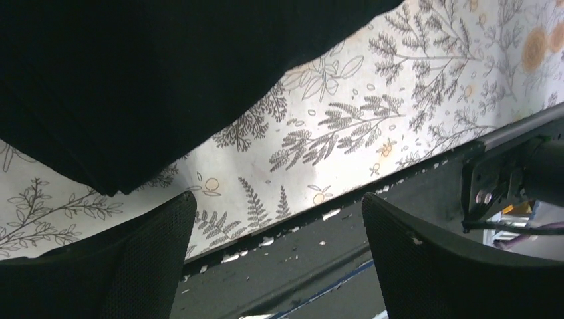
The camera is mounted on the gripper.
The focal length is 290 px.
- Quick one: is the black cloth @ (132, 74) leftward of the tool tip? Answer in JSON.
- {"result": true}
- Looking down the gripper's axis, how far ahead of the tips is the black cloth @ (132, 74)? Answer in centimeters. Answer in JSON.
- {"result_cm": 1.4}
